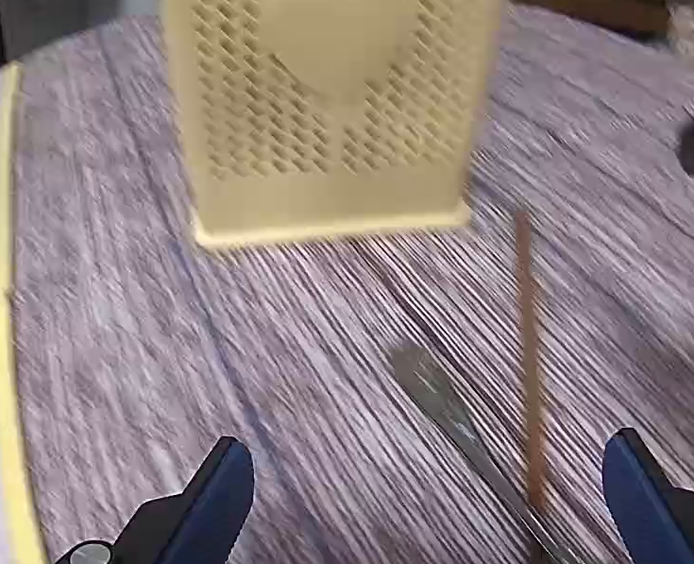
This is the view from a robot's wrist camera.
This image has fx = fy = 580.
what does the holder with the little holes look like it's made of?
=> it looks like it's made of plastic.
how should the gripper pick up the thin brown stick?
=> pinch it gently across the middle
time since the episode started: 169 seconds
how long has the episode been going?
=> it's been going for 169 seconds.
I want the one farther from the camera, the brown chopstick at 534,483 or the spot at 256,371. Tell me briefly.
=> The spot at 256,371, it's more distant.
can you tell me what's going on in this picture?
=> a gripper is over a wood-grain surface with a cream perforated holder, a metal utensil and a thin brown stick on it.
